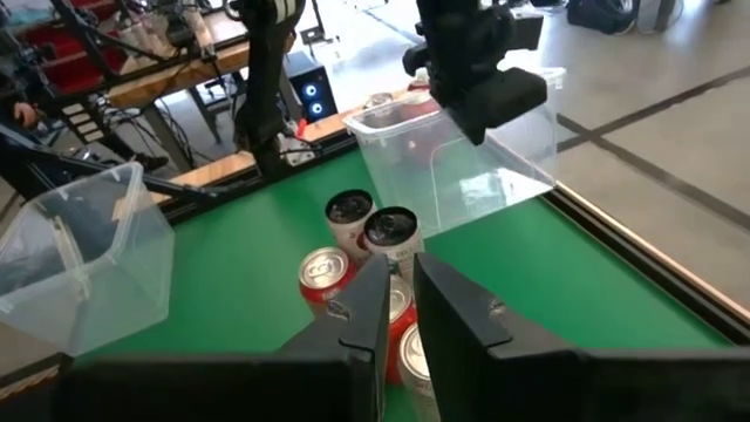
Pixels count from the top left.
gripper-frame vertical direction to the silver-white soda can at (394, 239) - down
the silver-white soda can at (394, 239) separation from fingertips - 250 mm
